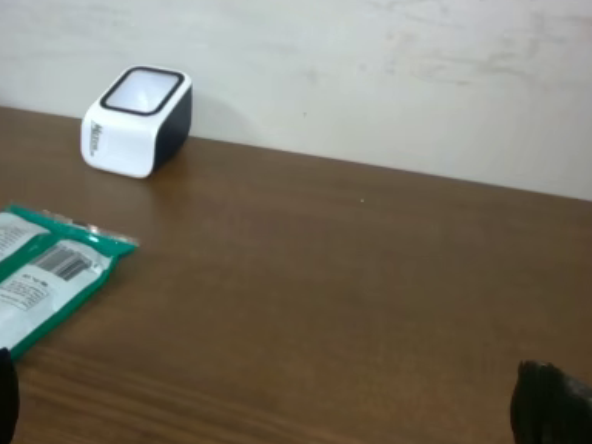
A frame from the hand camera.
the point at (500, 384) range from camera = 13.4 in
the point at (170, 250) range from camera = 16.6 in
viewer distance to the point at (463, 413) = 12.5 in
extra depth of the point at (304, 202) over the point at (500, 380) = 7.1 in
foreground pick, the point at (429, 364) vs the point at (376, 131) = the point at (429, 364)
true distance the point at (500, 380) to the point at (500, 384) = 0.2 in
